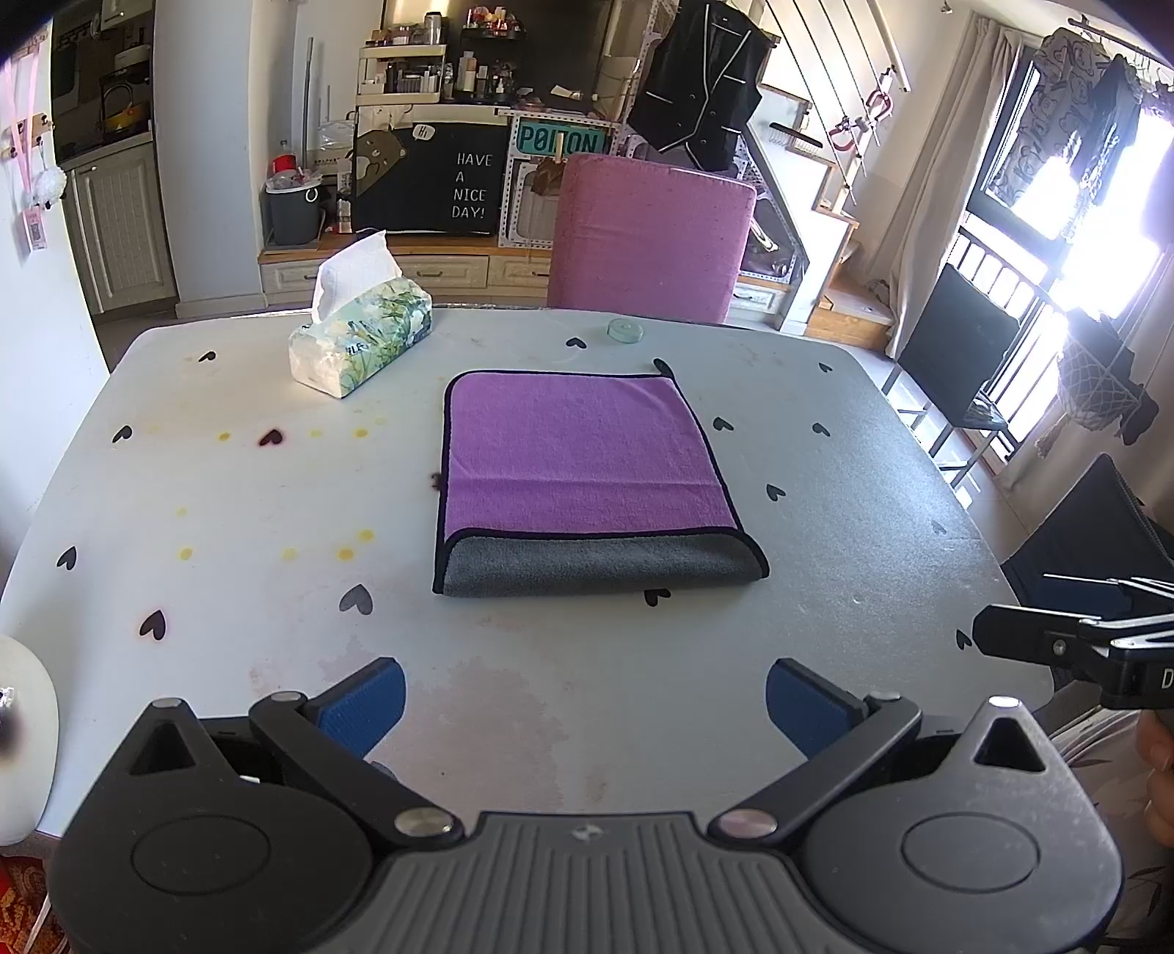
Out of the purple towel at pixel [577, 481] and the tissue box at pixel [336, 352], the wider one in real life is the purple towel.
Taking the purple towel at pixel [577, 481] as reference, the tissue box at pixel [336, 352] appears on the left side in the photo.
